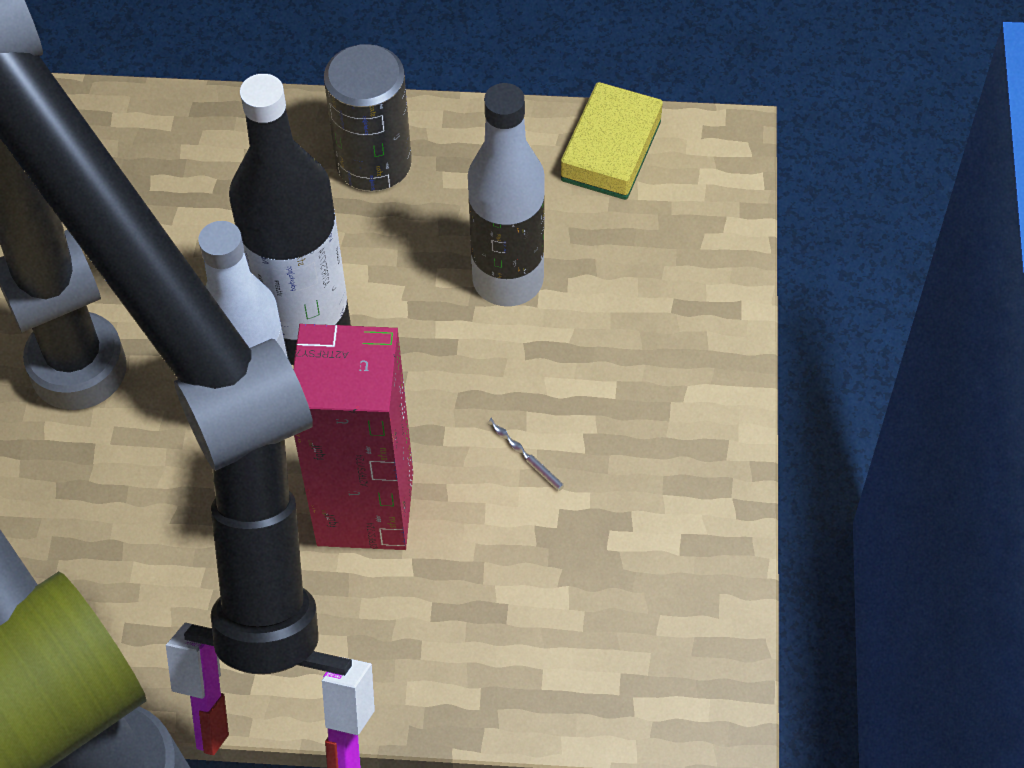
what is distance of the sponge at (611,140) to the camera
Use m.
1.68
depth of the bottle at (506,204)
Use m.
1.51
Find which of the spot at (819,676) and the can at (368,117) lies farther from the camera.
spot at (819,676)
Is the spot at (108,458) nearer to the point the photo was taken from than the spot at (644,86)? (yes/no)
Yes.
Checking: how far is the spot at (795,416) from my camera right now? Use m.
2.50
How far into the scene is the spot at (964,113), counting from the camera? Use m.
2.75
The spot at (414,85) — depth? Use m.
2.79
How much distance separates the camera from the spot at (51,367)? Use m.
1.56
